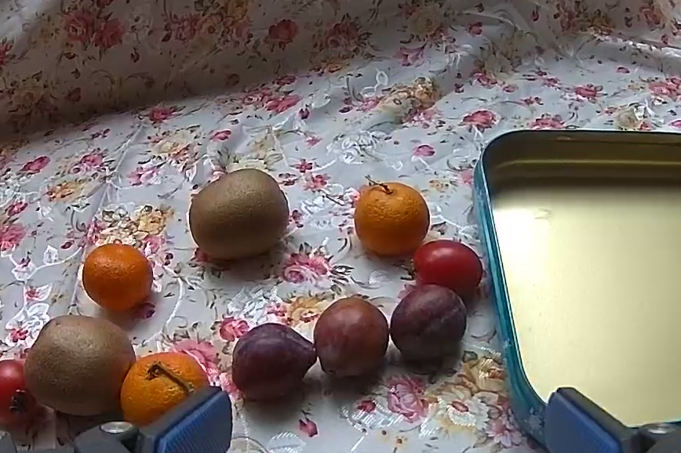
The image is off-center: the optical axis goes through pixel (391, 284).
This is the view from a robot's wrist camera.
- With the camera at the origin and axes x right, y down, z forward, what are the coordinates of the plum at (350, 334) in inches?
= (-0.8, 1.4, 10.5)
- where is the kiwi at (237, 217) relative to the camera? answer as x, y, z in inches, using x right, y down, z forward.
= (-3.4, -0.9, 12.4)
